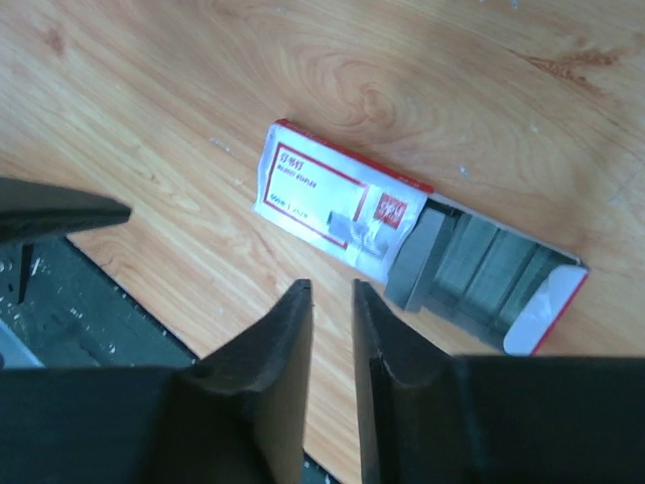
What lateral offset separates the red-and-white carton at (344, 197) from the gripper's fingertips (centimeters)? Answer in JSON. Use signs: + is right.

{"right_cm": 1.0}

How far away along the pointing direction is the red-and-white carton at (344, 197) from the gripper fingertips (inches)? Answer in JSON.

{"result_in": 1.3}

